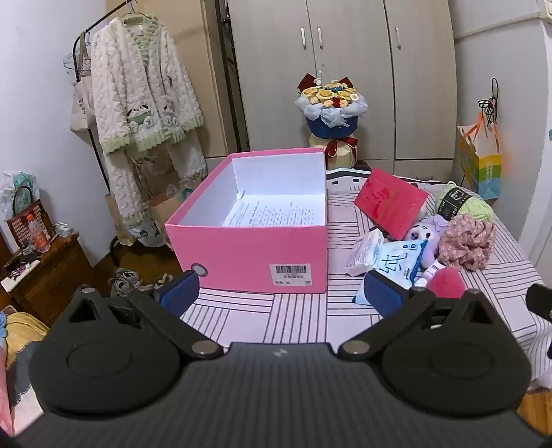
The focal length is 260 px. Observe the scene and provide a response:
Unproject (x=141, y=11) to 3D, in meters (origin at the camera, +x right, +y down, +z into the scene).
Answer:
(-0.783, -1.146, 0.968)

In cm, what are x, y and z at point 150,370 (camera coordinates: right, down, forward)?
(-2.8, 3.5, 4.3)

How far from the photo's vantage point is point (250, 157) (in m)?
0.530

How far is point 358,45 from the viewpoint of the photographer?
0.894 meters

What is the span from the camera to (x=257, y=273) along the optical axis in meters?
0.312

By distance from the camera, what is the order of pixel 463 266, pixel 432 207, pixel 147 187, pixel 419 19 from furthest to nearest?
pixel 147 187 → pixel 419 19 → pixel 432 207 → pixel 463 266

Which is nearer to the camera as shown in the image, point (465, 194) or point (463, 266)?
point (463, 266)

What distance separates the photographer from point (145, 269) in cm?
138.3

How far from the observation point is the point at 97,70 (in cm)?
68.8

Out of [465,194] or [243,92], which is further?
[243,92]

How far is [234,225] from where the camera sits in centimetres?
48.6

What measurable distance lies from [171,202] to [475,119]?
4.716 ft

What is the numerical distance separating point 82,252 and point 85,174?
22.85 inches

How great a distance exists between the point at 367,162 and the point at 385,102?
11.99 inches

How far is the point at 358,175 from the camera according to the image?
2.115 feet

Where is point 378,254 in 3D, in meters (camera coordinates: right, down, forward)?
(0.140, 0.059, 0.338)

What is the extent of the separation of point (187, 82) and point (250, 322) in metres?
1.155

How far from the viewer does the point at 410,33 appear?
2.670 feet

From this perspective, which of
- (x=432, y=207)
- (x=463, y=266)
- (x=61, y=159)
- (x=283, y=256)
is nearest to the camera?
(x=283, y=256)

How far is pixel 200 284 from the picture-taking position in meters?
0.345

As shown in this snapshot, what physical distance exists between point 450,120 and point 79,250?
1803 millimetres

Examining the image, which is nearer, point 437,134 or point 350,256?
point 350,256

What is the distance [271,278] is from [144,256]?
1.495 m
